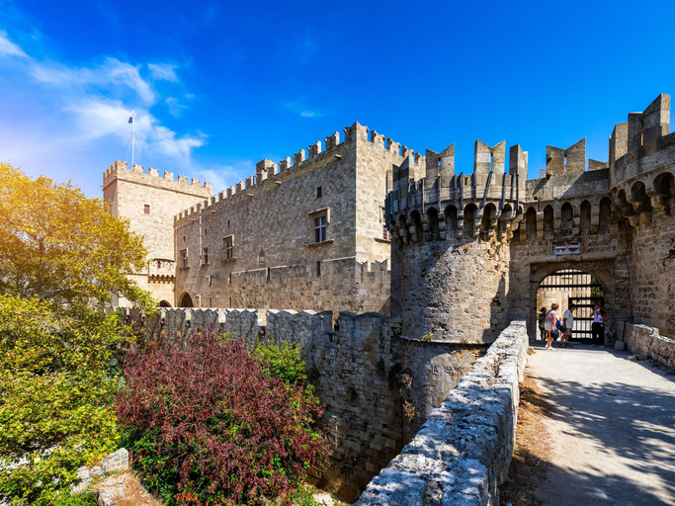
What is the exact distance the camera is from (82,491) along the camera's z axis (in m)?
8.03

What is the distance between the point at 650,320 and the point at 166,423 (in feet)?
40.0

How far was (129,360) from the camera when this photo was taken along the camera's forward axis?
14784 millimetres

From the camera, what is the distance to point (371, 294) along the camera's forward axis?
13.2 metres

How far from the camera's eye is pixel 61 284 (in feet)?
44.9

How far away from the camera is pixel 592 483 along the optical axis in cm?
339

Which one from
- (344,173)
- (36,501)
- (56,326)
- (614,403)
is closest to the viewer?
(614,403)

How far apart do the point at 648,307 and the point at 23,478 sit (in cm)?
1465

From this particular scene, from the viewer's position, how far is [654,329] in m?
8.37

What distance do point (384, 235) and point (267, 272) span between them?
648 cm

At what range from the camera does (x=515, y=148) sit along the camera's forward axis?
9.18 metres

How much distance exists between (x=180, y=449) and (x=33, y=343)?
6819 millimetres

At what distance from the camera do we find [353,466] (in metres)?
10.3

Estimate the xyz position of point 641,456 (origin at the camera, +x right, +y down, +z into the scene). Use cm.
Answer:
(325, 217, 392)

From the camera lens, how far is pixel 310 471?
36.2 feet

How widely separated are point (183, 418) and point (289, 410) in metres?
2.72

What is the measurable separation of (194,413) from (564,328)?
1093 centimetres

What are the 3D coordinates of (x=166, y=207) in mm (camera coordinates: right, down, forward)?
(-13789, -3708, 28363)

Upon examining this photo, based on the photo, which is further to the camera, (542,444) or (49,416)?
(49,416)

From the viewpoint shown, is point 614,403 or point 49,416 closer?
point 614,403

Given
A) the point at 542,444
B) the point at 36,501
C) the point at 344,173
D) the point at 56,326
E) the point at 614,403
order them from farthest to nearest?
1. the point at 344,173
2. the point at 56,326
3. the point at 36,501
4. the point at 614,403
5. the point at 542,444

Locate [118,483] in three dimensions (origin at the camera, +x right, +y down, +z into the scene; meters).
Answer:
(-5.13, 5.38, 8.19)

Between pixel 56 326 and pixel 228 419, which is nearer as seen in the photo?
pixel 228 419
